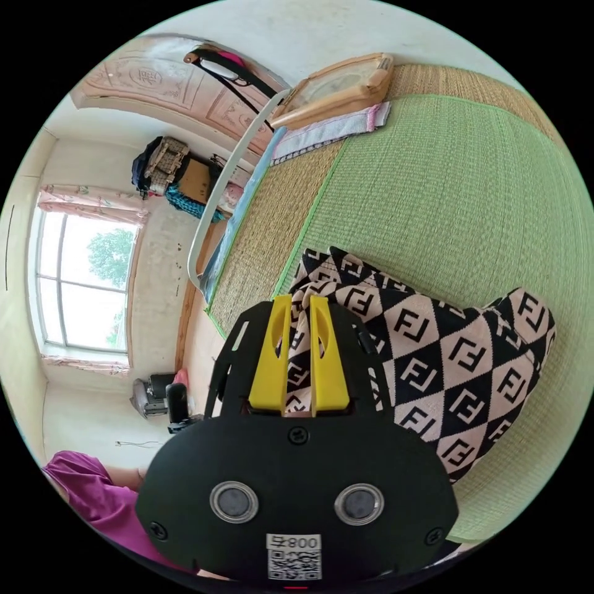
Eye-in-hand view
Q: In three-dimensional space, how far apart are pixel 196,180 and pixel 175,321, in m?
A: around 2.293 metres
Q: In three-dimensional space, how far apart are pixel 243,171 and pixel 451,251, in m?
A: around 2.134 metres
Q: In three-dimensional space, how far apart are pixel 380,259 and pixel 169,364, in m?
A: around 3.898 metres
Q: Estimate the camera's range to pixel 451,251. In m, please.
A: around 0.173 metres
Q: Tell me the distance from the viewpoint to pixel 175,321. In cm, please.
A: around 261.6 centimetres
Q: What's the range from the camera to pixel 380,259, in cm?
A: around 23.9 centimetres
